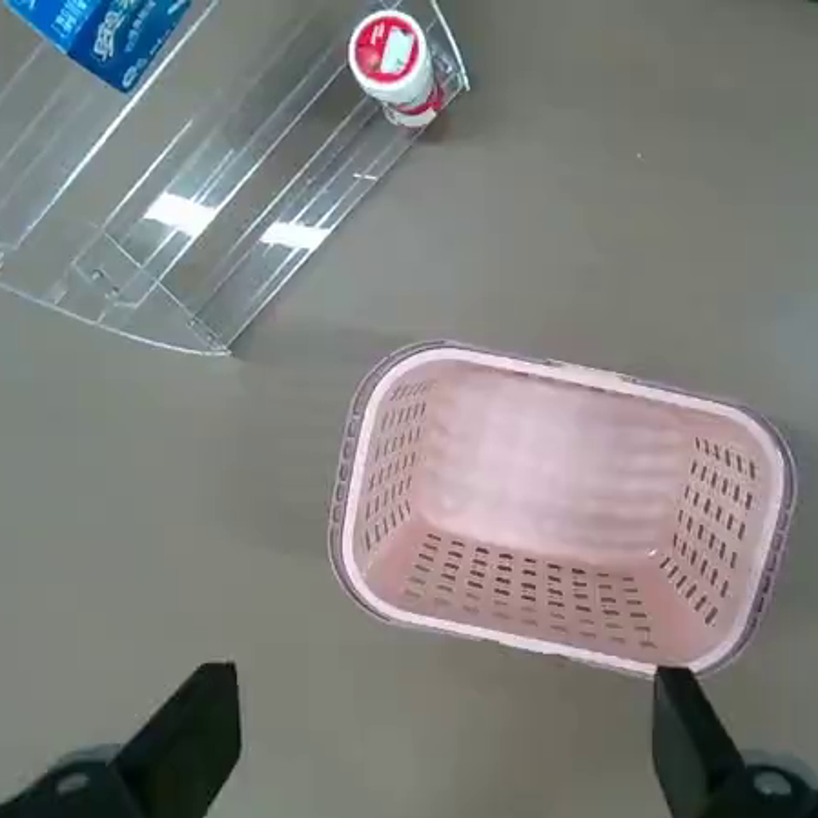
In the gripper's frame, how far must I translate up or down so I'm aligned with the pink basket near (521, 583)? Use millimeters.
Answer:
116 millimetres down
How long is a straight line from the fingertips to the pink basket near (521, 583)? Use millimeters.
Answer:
437 millimetres
